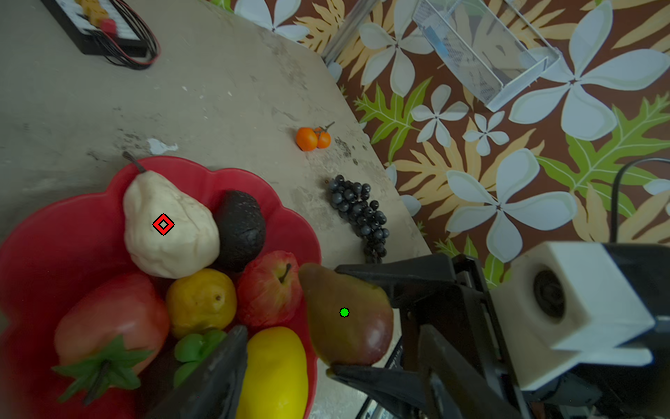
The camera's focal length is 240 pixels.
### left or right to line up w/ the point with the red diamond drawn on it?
Left, that's it.

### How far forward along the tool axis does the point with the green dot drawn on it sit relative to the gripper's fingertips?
About 3.1 centimetres along the axis.

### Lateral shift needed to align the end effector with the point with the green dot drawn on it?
Approximately 0.7 centimetres to the right.

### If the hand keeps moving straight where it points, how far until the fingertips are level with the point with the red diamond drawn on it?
Looks like 9.9 centimetres.

